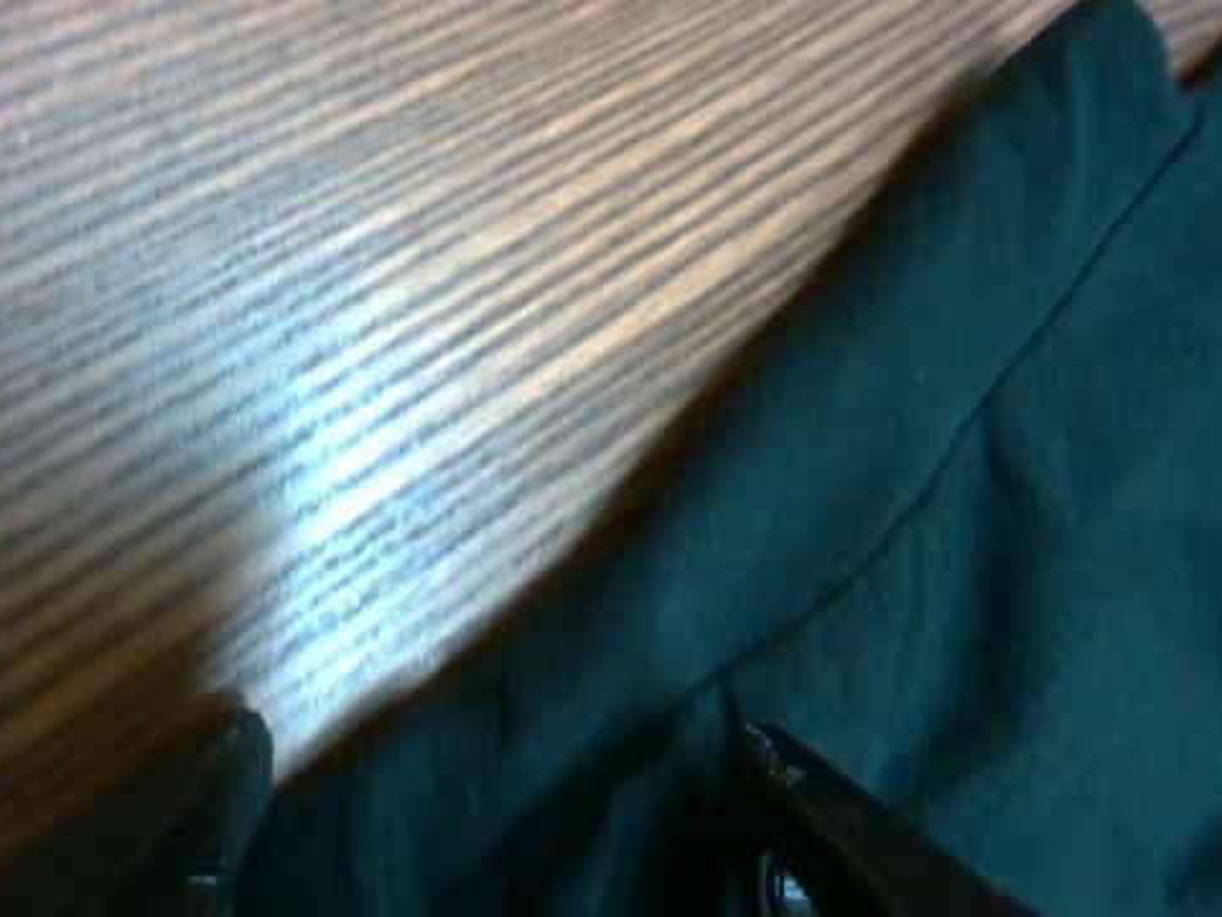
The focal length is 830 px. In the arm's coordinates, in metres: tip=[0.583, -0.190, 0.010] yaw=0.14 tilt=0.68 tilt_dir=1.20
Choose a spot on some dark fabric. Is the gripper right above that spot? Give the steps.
Dark fabric: pixel (963, 569)
Where the gripper would land: (467, 735)
Error right in the picture ≈ 0.084 m
Error up in the picture ≈ 0.023 m
Picture right, in the arm's axes = (cos(yaw), sin(yaw)) = (cos(0.14), sin(0.14)) = (0.990, 0.140)
Picture up, in the arm's axes = (-sin(yaw), cos(yaw)) = (-0.140, 0.990)
Move = error right * picture right + error up * picture up = 0.084 * (0.990, 0.140) + 0.023 * (-0.140, 0.990) = (0.080, 0.035) m
Goal = tip + move = (0.583, -0.190) + (0.080, 0.035) = (0.663, -0.155) m
Length of the move = sqrt(0.080^2 + 0.035^2) = 0.087 m
Lined up (within 0.02 m)? 0.087 >= 0.02, so no
